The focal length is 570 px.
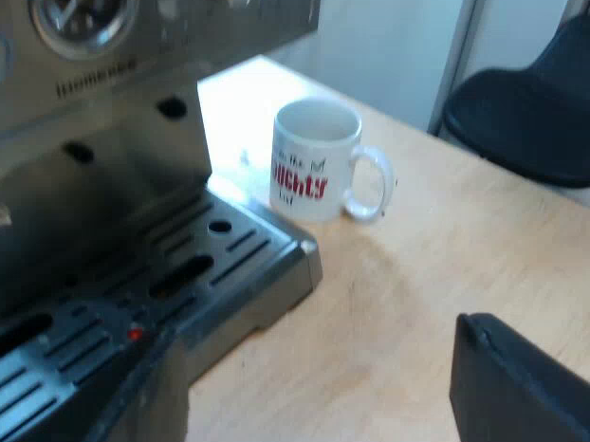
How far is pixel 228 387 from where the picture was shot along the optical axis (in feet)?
1.356

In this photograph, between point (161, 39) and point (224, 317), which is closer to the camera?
point (161, 39)

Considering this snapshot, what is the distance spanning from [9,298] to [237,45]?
0.770 feet

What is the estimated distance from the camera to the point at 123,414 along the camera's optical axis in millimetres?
84

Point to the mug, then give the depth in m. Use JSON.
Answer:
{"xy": [318, 159], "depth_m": 0.500}

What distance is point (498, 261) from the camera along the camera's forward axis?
53.8 cm

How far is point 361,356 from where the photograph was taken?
17.49 inches

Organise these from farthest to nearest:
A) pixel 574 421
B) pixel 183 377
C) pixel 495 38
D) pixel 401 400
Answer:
pixel 495 38 > pixel 401 400 > pixel 183 377 > pixel 574 421

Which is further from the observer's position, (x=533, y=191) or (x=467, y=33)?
(x=467, y=33)

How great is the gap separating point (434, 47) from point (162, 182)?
40.41 inches

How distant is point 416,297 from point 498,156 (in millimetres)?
576

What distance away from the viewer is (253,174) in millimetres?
605

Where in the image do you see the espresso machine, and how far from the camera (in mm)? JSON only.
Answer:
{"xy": [114, 230], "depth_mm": 444}

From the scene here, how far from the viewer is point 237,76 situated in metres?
0.758

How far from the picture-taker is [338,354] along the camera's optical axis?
443 millimetres

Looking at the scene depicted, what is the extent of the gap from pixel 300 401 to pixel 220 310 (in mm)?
88

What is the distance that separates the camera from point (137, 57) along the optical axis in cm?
25.2

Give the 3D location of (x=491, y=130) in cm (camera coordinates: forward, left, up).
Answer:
(104.4, -35.5, 16.3)

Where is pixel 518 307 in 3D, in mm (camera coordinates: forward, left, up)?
(496, -193, -75)
